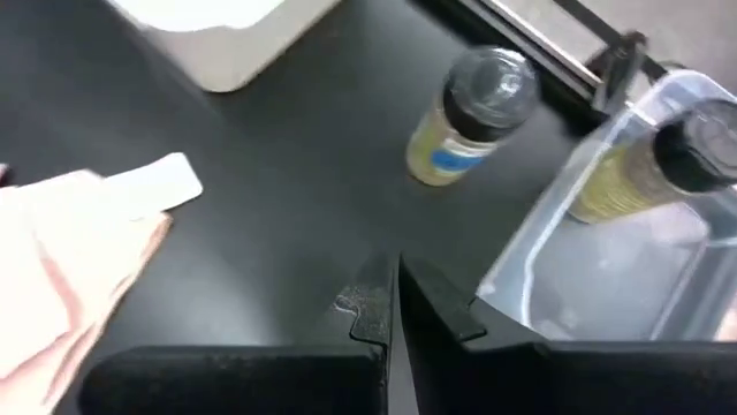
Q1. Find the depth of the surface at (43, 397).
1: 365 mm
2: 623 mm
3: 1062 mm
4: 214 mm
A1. 4

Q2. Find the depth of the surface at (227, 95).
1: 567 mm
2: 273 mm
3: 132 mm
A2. 2

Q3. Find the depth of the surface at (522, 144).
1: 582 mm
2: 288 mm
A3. 2

